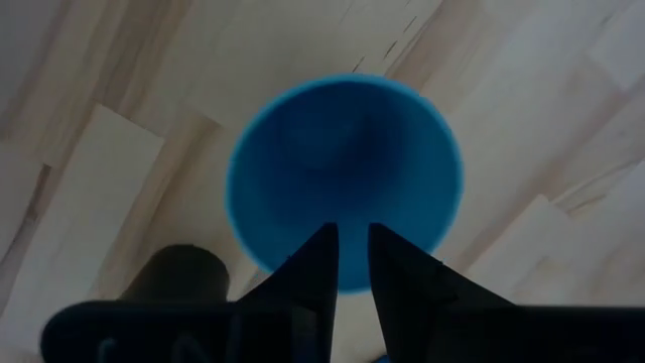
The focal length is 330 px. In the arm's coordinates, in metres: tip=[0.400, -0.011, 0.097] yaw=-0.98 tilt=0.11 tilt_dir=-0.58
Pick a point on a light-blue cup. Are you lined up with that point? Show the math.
Light-blue cup: at (346, 159)
Spot straight below the gripper: (325, 168)
Offset right in the picture ≈ 0.013 m
Offset up in the picture ≈ 0.005 m
Picture right, in the arm's axes = (cos(yaw), sin(yaw)) = (cos(-0.98), sin(-0.98)) = (0.557, -0.830)
Picture up, in the arm's axes = (-sin(yaw), cos(yaw)) = (0.830, 0.557)
Move = offset right × picture right + offset up × picture up = 0.013 × (0.557, -0.830) + 0.005 × (0.830, 0.557) = (0.011, -0.008) m
New position = tip + move = (0.400, -0.011) + (0.011, -0.008) = (0.411, -0.019) m
Length of the move = √(0.011² + (-0.008)²) = 0.014 m
Lined up (within 0.02 m)? 0.014 < 0.02, so yes
